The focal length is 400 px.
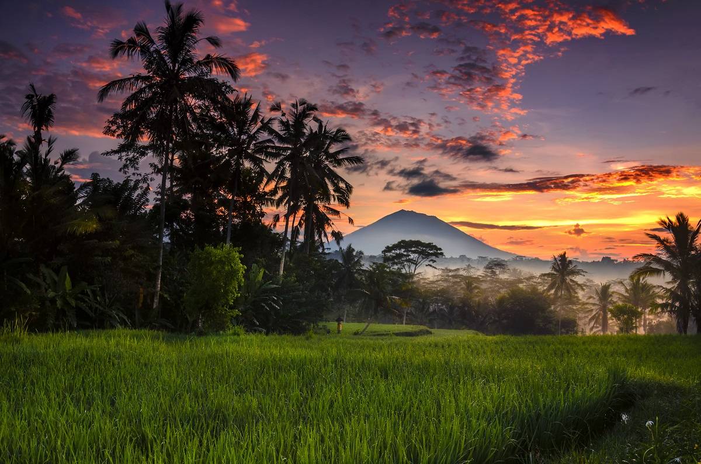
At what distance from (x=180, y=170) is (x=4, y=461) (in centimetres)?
2362

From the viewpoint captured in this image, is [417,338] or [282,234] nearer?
[417,338]

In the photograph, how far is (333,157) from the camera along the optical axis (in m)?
32.3

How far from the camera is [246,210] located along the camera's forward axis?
1132 inches

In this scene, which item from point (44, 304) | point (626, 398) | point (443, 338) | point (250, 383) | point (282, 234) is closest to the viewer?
point (250, 383)

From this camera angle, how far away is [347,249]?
43.7 meters

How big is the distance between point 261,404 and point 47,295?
1210cm

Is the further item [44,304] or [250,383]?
[44,304]

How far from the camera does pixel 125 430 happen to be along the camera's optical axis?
4.01m

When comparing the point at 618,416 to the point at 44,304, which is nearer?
the point at 618,416

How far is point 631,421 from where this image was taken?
6.00m

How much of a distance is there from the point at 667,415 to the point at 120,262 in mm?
17123

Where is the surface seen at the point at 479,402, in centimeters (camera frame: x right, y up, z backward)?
(168, -222, -526)

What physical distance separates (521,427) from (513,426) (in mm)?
421

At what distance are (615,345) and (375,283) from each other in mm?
18141

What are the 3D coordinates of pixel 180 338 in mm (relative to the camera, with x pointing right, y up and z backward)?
(-5394, -3358, -12789)

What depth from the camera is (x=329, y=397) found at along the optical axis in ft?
17.2

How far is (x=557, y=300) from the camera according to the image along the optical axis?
226 ft

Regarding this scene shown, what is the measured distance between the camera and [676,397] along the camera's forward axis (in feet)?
23.4

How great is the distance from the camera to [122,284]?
1559 cm

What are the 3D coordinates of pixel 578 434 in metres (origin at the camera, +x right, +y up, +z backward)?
(3.01, -2.67, -5.33)

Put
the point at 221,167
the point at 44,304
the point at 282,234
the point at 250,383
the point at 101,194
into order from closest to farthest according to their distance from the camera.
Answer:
1. the point at 250,383
2. the point at 44,304
3. the point at 101,194
4. the point at 221,167
5. the point at 282,234

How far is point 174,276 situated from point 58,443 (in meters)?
16.9
